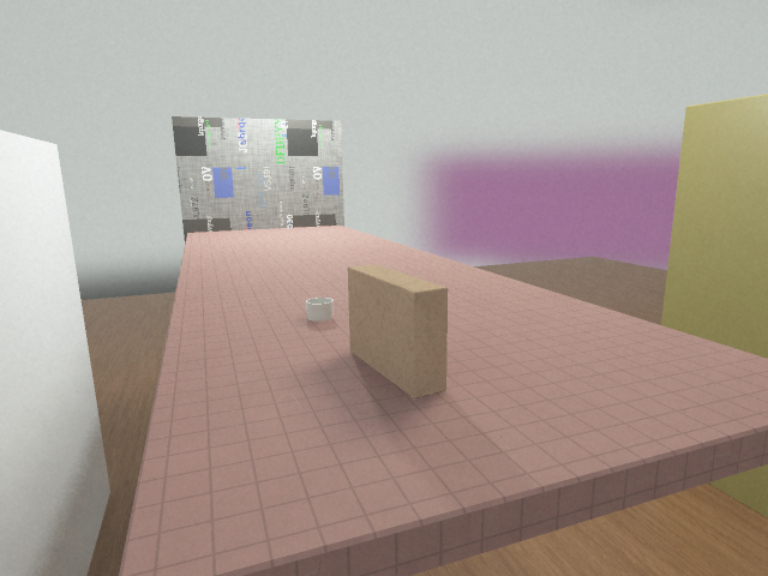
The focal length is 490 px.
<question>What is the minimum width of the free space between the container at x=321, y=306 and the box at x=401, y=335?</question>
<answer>108 mm</answer>
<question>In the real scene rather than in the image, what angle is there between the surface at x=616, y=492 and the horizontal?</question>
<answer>90 deg</answer>
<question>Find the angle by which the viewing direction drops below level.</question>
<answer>13 deg</answer>
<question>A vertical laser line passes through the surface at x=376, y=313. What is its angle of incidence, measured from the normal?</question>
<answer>90 deg</answer>
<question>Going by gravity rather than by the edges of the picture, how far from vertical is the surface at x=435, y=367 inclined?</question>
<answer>0 deg</answer>
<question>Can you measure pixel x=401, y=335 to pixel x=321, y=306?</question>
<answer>210 mm</answer>
